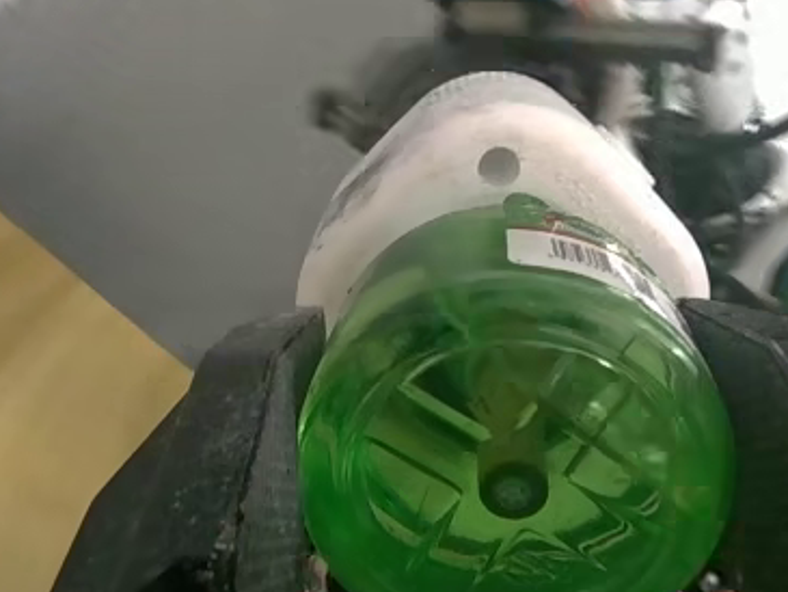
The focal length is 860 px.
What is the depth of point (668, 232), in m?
0.121
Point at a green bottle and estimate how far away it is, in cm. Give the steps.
Pixel: (517, 439)
Opposite edges: (316, 542), (688, 335)
Span in pixels = √((688 - 316)² + (542 - 335)²) = 426 px
Real span ≈ 4.2 cm
Distance from the camera = focal length × real span / span in pixels = 860 × 4.2 / 426 = 8.5 cm
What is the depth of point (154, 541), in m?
0.062
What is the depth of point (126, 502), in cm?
6.5
